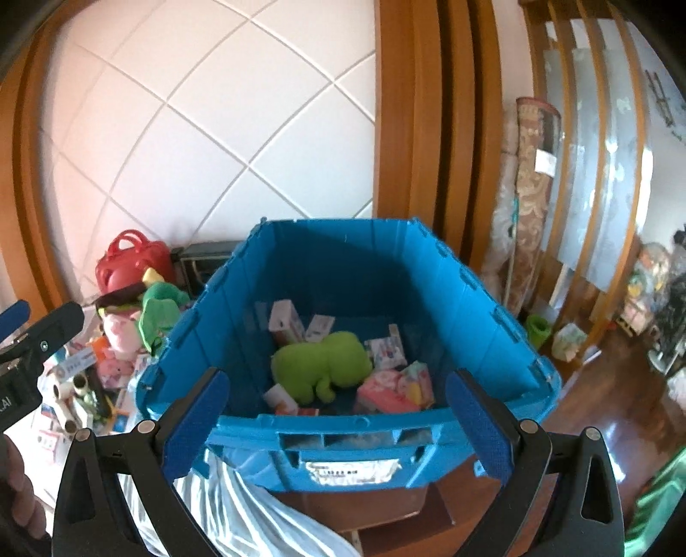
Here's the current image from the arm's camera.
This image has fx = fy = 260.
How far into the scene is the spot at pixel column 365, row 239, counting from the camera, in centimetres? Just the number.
66.4
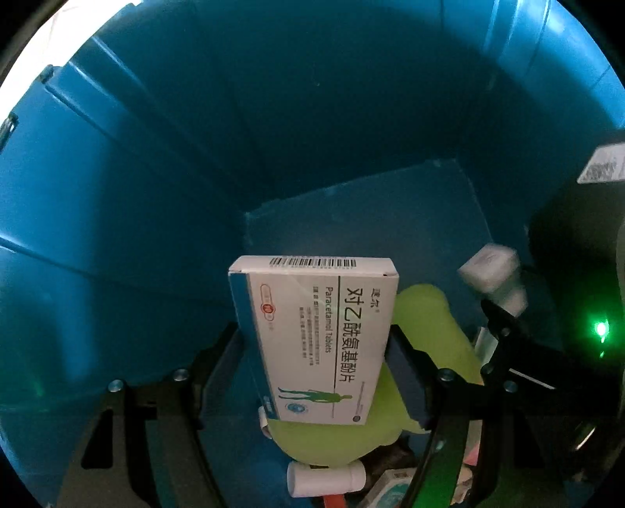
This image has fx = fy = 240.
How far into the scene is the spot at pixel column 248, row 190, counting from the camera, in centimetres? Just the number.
26.6
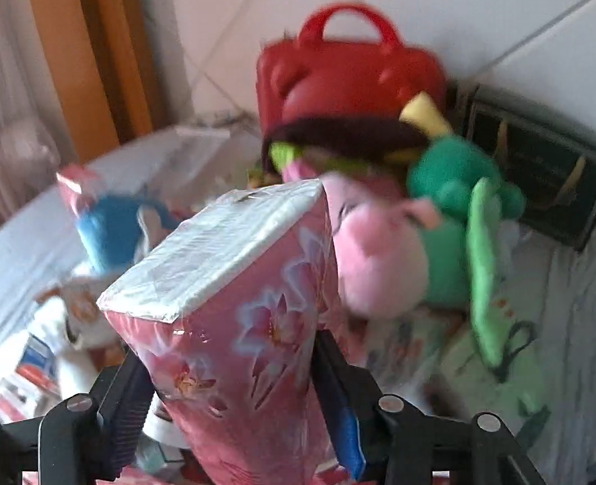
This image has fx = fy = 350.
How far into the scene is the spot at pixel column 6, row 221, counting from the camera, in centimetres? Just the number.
116.0
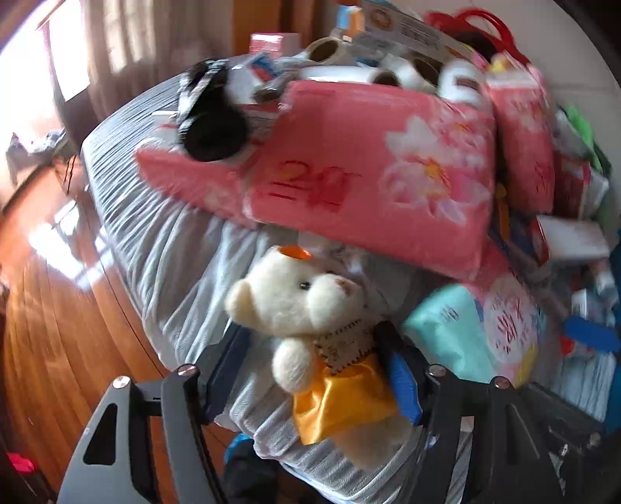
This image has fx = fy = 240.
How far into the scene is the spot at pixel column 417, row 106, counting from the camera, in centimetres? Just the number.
9.6
